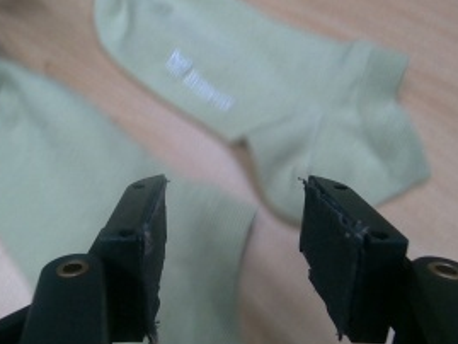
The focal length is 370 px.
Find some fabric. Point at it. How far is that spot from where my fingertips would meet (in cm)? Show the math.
Where the fingertips would meet: at (227, 212), depth ~ 11.2 cm
Fabric: at (290, 91), depth ~ 18.7 cm
Forward = object depth - fingertip depth = 18.7 - 11.2 = 7.5 cm
Right of the fingertips ~ 3.8 cm
Down from the fingertips ~ -5.7 cm
Distance = sqrt(forward**2 + right**2 + down**2) = sqrt(7.5**2 + 3.8**2 + (-5.7)**2) = 10.2 cm
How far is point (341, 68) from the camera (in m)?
0.193
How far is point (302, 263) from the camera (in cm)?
14.9
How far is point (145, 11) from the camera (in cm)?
21.8
